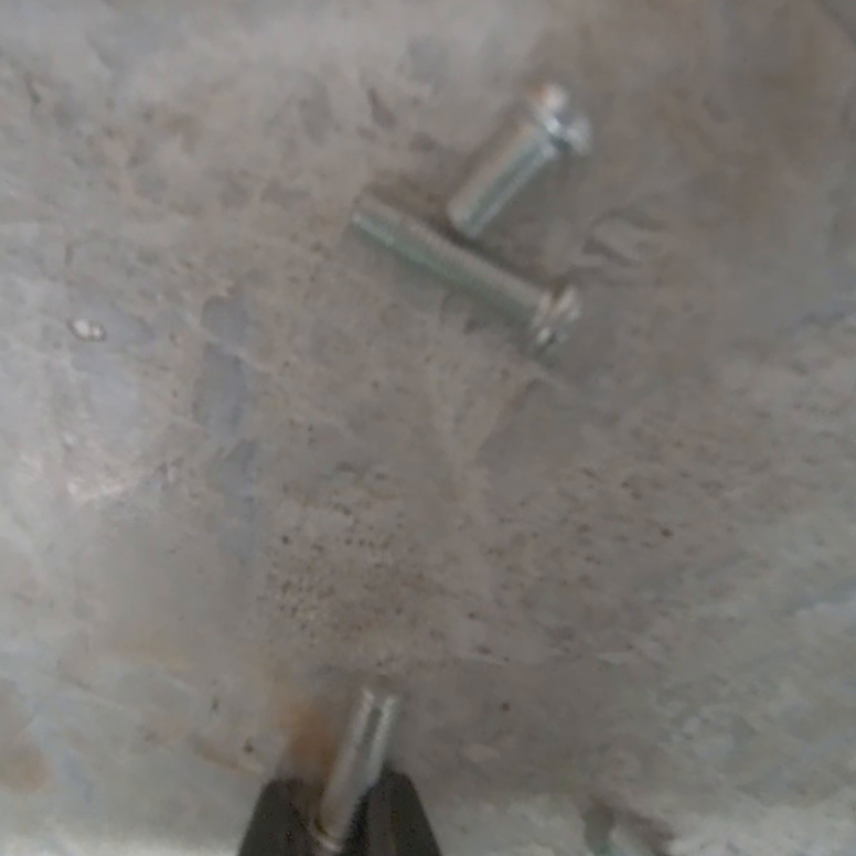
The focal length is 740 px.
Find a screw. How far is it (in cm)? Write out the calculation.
Position in the image: (544, 307)
Endpoints: (367, 191), (567, 329)
Span in the image = √((567 - 367)² + (329 - 191)²) = 243 px
Real span ≈ 2.3 cm
Depth = focal length × real span / span in the image = 740 × 2.3 / 243 = 7.0 cm
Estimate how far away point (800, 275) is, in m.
0.072
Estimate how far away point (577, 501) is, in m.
0.081
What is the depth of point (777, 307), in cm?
7.3
